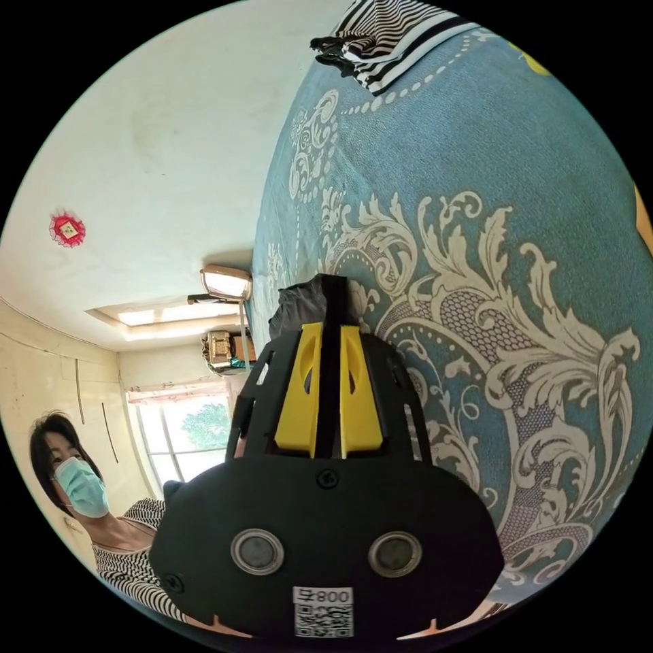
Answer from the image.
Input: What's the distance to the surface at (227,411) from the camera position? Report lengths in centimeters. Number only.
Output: 299.0
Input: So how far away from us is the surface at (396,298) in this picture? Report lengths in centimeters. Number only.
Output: 13.1
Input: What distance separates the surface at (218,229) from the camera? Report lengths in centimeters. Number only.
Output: 75.7
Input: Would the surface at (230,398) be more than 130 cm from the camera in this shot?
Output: yes
